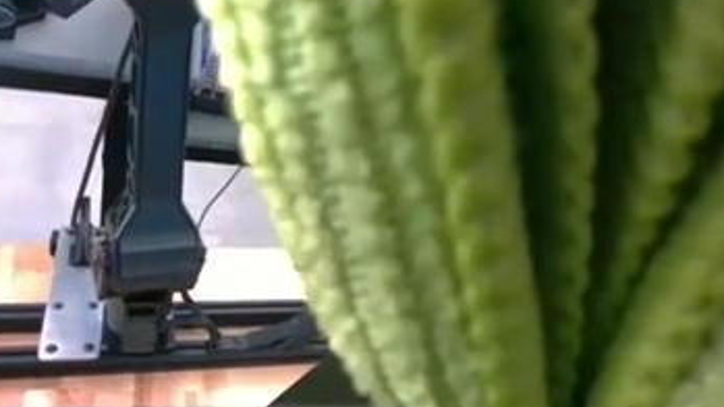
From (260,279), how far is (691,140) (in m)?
0.743

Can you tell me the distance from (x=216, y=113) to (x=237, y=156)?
2.88 inches

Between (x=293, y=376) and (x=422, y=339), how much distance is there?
0.649m

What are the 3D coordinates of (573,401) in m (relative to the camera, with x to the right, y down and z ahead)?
(0.019, 0.018, 0.061)

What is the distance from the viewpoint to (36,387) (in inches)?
24.09

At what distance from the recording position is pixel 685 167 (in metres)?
0.055

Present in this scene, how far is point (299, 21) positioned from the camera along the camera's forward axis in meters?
0.053

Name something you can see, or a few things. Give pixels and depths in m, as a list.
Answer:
- towel [608, 129]: 0.058 m

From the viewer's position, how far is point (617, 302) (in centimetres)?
6.1

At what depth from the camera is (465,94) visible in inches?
2.10

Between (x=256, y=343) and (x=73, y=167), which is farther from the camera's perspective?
(x=73, y=167)

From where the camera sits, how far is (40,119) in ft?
7.801

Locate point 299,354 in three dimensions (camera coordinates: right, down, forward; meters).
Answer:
(-0.061, 0.151, 0.696)

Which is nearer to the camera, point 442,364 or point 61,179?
point 442,364

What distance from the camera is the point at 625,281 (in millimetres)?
60

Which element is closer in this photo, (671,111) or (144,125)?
(671,111)

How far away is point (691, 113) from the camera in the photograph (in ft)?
0.175

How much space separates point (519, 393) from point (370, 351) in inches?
0.55
